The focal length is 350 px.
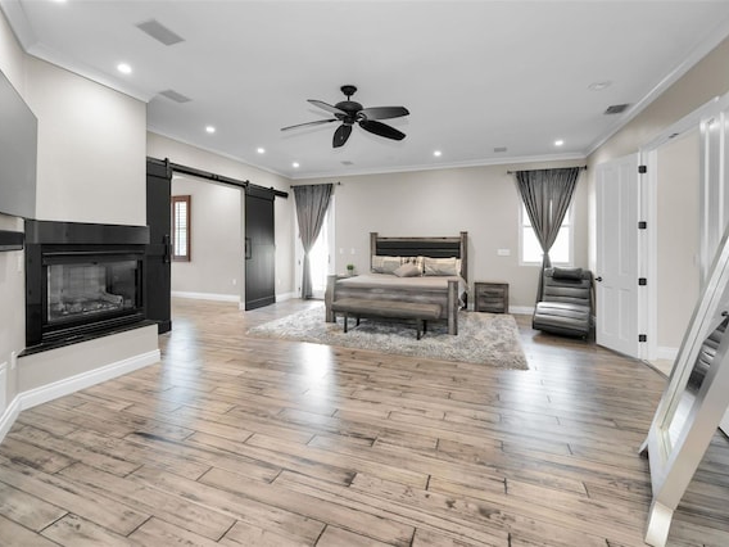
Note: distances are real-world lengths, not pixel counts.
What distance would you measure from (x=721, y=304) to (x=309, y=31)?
3.22m

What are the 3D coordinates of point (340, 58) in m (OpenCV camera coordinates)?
(-0.22, -1.95, 3.16)

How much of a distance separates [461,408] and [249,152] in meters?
5.58

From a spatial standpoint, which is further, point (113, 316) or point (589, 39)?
point (113, 316)

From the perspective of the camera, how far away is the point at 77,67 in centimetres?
310

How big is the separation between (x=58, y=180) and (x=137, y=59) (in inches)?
51.2

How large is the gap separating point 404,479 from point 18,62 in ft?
13.3

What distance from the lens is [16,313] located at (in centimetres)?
261

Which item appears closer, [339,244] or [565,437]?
[565,437]

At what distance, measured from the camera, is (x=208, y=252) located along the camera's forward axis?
320 inches

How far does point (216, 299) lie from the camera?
8.11 metres

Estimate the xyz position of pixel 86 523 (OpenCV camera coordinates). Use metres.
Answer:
(-1.25, 1.12, 1.55)

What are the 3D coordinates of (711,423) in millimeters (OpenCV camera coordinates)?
(1392, 600, 1410)

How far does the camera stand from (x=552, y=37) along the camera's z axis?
9.45 feet

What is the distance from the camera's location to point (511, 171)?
659cm

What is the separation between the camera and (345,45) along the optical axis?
296cm

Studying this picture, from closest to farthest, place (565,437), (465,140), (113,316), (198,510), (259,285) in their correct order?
(198,510)
(565,437)
(113,316)
(465,140)
(259,285)

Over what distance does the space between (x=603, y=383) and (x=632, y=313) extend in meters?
1.23

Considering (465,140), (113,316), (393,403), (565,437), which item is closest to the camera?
(565,437)

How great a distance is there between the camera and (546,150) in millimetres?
6086

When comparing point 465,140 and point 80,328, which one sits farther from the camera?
point 465,140

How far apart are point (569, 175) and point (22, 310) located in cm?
751

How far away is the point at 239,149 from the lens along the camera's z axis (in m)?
6.10
